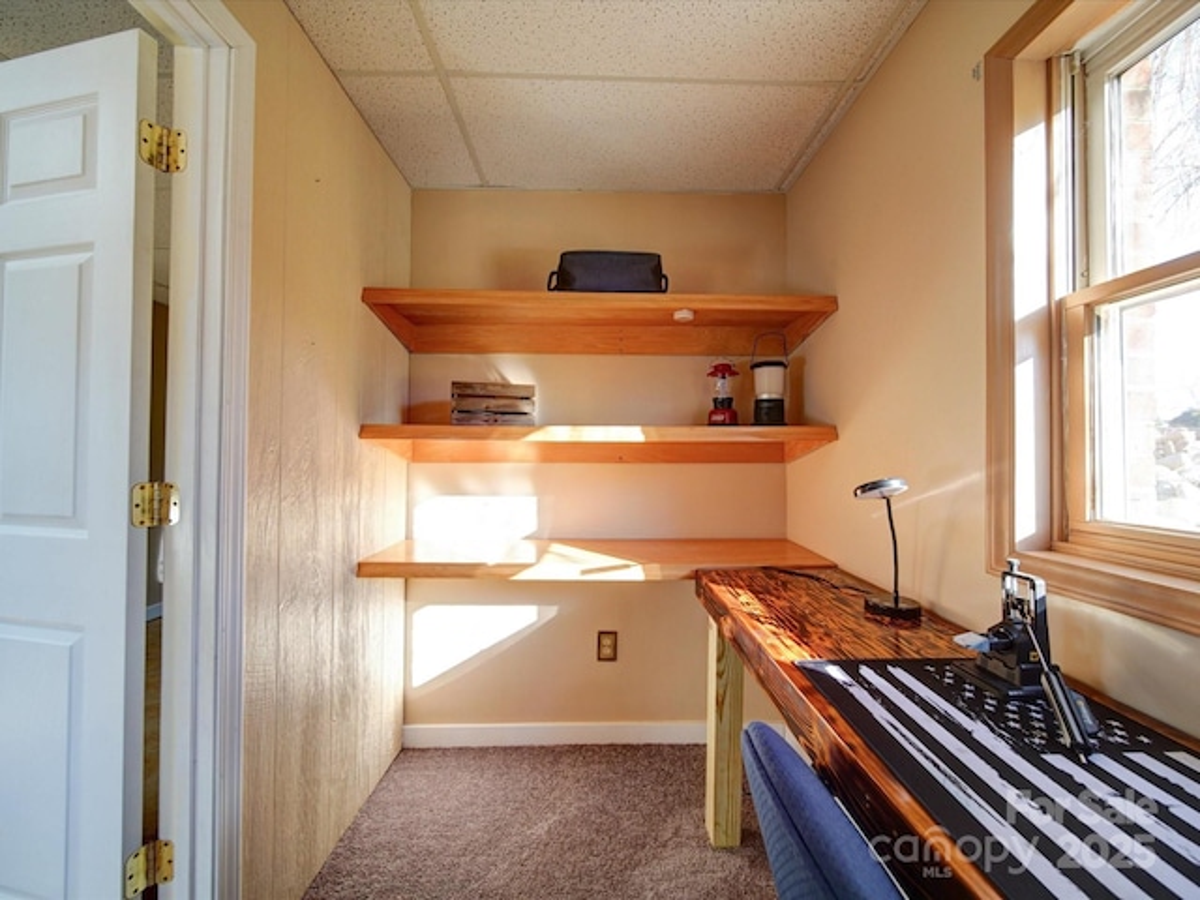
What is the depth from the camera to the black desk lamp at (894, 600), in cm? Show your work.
Edge pixels: (878, 478), (894, 620)
Actual span parallel to the image plane ≈ 33.0 cm
Span in pixels = √((894 − 878)² + (620 − 478)²) = 143 px
Focal length ≈ 500 px
Distance = focal length × actual span / span in pixels = 500 × 33.0 / 143 = 115.4 cm
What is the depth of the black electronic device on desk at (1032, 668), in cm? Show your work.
Edge pixels: (958, 634), (1098, 738)
Actual span parallel to the image plane ≈ 28.2 cm
Span in pixels = √((1098 − 958)² + (738 − 634)²) = 174 px
Distance = focal length × actual span / span in pixels = 500 × 28.2 / 174 = 81.0 cm
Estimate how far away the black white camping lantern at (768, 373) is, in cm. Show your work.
Edge pixels: (768, 332), (768, 426)
Actual span parallel to the image plane ≈ 34.7 cm
Span in pixels = 426 − 332 = 94 px
Distance = focal length × actual span / span in pixels = 500 × 34.7 / 94 = 184.6 cm
